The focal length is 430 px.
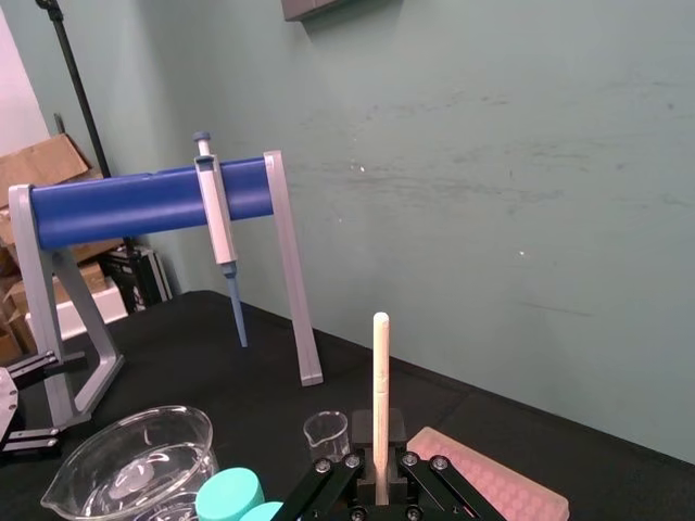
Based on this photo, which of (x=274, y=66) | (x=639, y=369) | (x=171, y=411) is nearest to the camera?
(x=171, y=411)

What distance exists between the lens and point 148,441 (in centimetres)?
31.0

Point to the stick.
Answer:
(380, 370)

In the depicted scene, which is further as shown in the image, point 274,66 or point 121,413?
point 274,66

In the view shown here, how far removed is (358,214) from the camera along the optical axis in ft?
2.944

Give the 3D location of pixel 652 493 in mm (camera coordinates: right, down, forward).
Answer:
(234, 176, 330)

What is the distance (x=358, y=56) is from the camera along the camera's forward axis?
763mm

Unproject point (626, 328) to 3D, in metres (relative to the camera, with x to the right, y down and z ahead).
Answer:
(0.396, 0.088, 0.612)

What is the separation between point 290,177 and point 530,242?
1.859 ft

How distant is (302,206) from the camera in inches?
39.75

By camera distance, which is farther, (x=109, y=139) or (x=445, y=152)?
(x=109, y=139)

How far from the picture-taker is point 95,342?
59.1 cm

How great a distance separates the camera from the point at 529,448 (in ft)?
1.272

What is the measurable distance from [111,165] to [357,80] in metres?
1.378

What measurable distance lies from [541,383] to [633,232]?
0.308m

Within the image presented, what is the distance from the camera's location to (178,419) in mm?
309

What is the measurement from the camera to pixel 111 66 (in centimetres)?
143.7

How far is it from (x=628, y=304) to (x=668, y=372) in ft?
0.358
